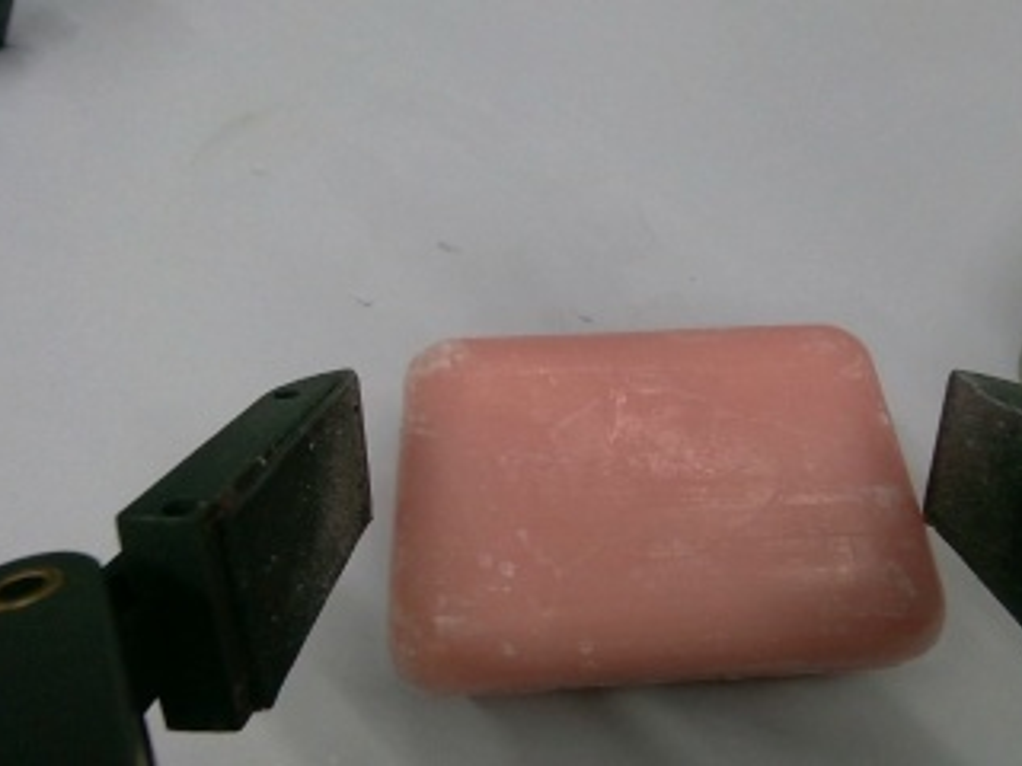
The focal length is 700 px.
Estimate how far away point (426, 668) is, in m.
0.091
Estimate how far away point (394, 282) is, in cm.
15.3
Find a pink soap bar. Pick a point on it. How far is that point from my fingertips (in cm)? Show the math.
Where the fingertips would meet: at (644, 423), depth ≈ 11.2 cm
Pink soap bar: at (659, 531), depth ≈ 9.6 cm
Forward = object depth − fingertip depth = 9.6 − 11.2 = -1.6 cm
Right of the fingertips ≈ 0.1 cm
Down from the fingertips ≈ 1.4 cm
Straight-line distance = √(forward² + right² + down²) = √((-1.6)² + 0.1² + 1.4²) = 2.1 cm
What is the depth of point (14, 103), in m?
0.183
